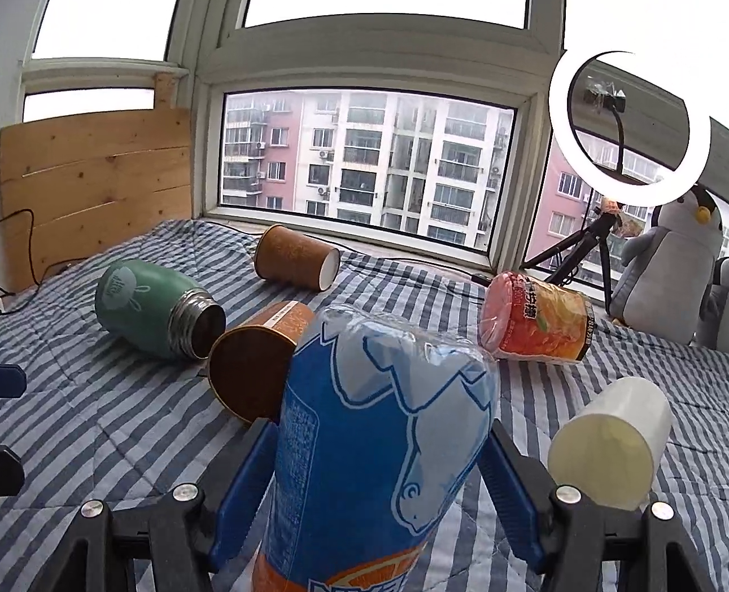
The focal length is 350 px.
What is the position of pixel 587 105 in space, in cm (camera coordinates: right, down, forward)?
(33.6, -30.5, 39.6)

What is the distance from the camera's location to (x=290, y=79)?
0.602 m

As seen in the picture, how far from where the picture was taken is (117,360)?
246mm

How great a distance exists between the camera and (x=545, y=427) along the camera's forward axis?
234mm

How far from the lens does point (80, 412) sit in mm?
181

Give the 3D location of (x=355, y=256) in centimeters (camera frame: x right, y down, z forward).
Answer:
(-1.4, -6.0, 52.6)

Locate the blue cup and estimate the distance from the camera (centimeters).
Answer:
(374, 449), 7.6 centimeters

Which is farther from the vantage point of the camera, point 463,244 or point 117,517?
point 463,244

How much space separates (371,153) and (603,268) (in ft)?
1.553

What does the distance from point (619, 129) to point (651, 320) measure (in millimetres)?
305

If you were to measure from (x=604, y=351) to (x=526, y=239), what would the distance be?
266mm

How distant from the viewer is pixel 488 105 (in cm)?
53.4

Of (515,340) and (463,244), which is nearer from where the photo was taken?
(515,340)

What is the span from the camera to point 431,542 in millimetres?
145

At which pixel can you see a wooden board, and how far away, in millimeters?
(97, 189), 476 millimeters

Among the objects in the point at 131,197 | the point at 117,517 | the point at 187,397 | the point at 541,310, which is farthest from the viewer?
the point at 131,197

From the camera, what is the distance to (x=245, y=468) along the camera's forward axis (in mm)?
82

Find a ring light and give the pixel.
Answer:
(628, 127)

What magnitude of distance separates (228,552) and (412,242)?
633 millimetres

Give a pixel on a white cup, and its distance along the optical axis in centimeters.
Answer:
(611, 443), 14.4 centimeters

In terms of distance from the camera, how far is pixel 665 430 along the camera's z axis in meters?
0.150
